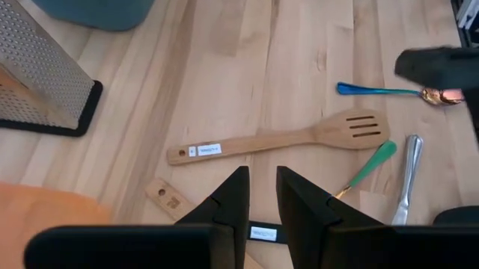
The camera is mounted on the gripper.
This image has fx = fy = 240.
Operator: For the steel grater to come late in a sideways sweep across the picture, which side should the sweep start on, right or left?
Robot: Right
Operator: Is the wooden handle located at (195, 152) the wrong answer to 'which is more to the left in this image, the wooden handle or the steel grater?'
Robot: Yes
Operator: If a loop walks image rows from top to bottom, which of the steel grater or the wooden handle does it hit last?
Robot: The wooden handle
